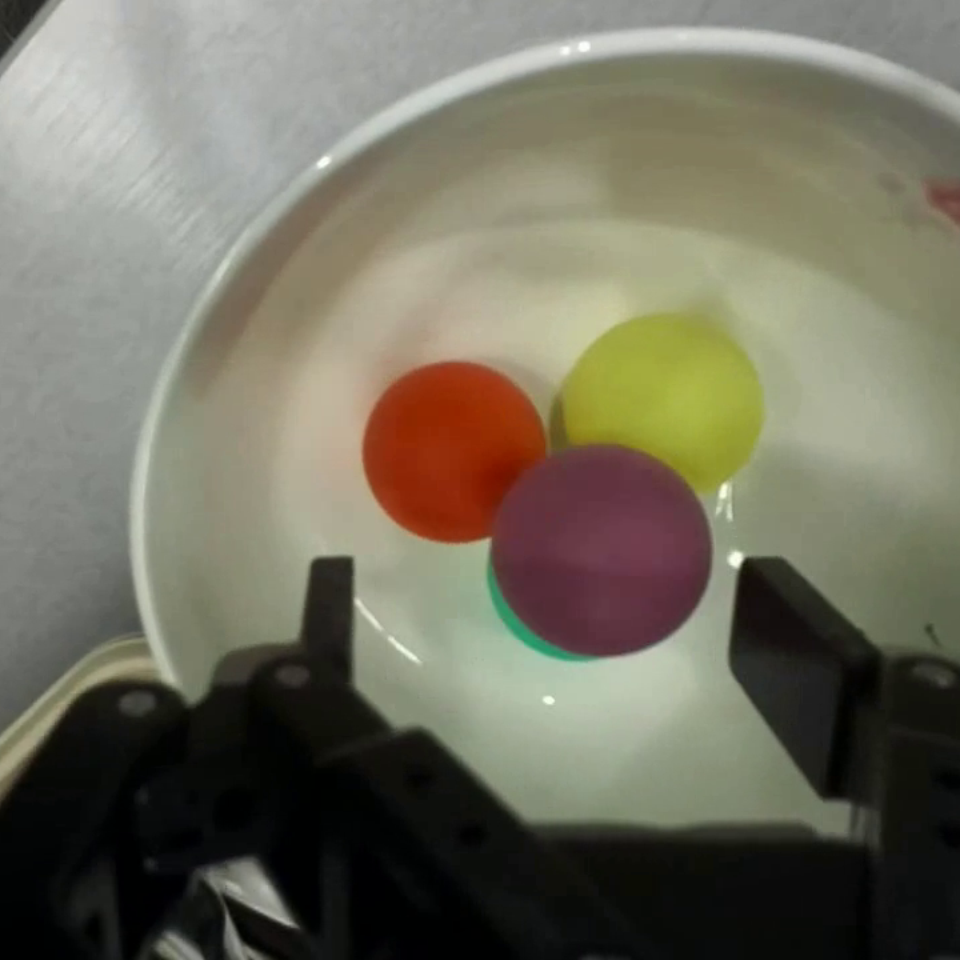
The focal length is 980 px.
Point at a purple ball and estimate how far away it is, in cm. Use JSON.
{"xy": [602, 551], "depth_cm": 18.7}
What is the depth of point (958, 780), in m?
0.09
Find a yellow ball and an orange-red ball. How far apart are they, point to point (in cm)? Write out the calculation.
Yellow ball: at (664, 402), depth ≈ 20.1 cm
Orange-red ball: at (451, 451), depth ≈ 20.8 cm
Gap in the image plane ≈ 4.4 cm
Depth gap = 20.8 − 20.1 = 0.7 cm
Distance = √(gap in the image plane² + depth gap²) = √(4.4² + 0.7²) = 4.5 cm
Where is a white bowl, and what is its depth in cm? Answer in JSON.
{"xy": [942, 415], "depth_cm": 19.6}
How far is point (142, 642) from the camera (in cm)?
22.0
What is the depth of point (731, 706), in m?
0.23
